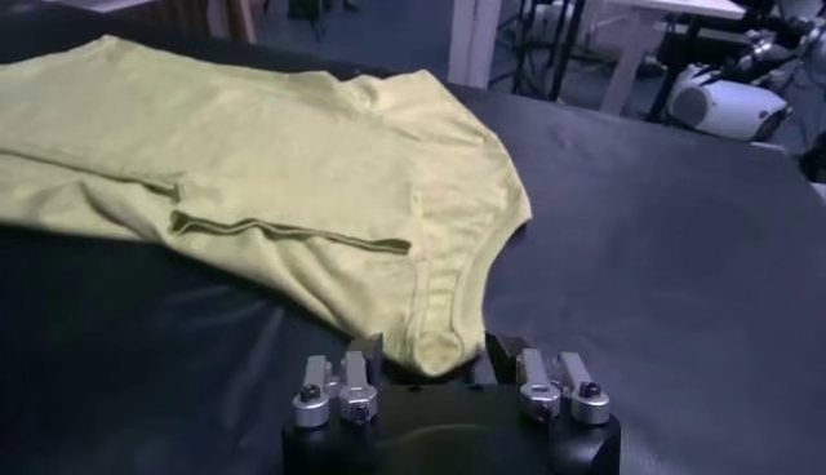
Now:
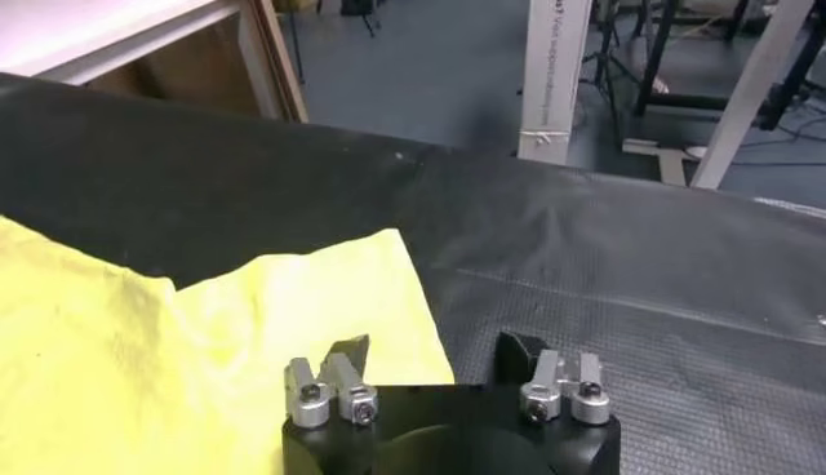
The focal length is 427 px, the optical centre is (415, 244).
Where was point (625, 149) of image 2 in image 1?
hidden
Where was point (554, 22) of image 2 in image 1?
[470, 27]
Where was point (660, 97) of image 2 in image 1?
hidden
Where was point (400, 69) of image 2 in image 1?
hidden
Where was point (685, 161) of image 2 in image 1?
hidden
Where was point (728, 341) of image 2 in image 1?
[524, 147]
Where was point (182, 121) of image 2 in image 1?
[198, 42]
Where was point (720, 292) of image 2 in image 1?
[526, 133]
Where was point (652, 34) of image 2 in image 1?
[560, 65]
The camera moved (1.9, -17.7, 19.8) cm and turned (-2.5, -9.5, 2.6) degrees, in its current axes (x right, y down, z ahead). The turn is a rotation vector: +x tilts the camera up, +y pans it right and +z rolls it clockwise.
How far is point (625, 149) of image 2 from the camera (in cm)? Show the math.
Same point in image 1: hidden, so can't triangulate
Estimated depth ≈ 167.2 cm
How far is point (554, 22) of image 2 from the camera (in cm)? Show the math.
Same point in image 1: (470, 27)
Lens distortion: small
With the camera's turn undone = (470, 27) rotated by (2.5, 9.5, -2.6) degrees = (535, -9)
Shift in y = -9 - 22 = -31 px
Pixels from centre = -9 - 244 = -253 px
Depth = (focal length · move down - pixels from centre · move ahead) / shift = (427 · (-17.7) - (-253) · 19.8) / (-31) = (-7557.9 - (-5009.4)) / (-31) = -2548.5 / (-31) = 82.2 cm
